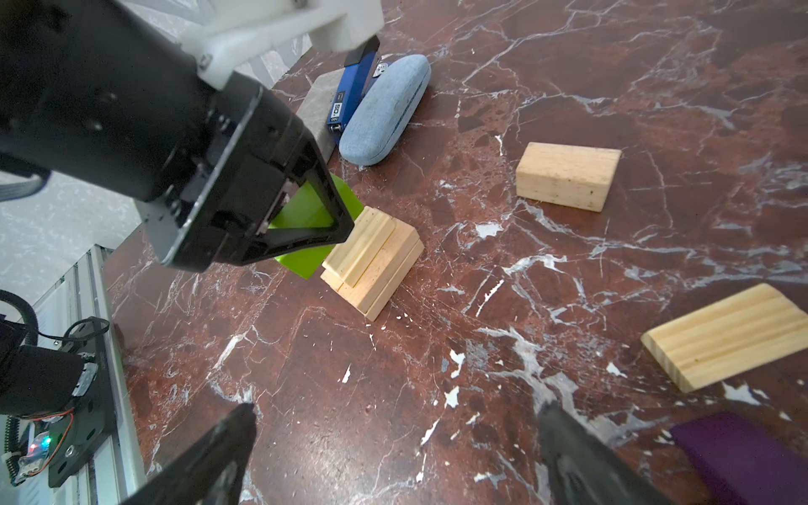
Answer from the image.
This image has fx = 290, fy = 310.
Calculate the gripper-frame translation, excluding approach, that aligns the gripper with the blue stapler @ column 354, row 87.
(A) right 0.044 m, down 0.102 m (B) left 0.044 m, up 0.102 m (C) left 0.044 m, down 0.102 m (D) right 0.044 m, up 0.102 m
B
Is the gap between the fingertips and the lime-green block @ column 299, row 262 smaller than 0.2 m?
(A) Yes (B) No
A
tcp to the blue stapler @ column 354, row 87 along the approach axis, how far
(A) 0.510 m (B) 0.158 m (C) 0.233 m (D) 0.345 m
D
